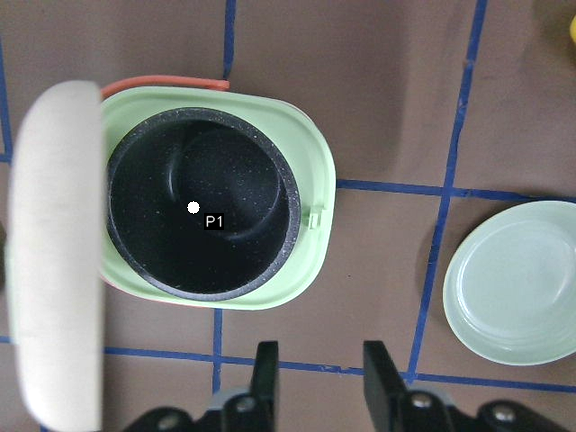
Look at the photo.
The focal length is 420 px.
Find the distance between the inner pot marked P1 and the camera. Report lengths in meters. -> Around 0.43 meters.
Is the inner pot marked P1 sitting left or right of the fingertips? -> Left.
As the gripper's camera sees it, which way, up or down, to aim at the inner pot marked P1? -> Up.
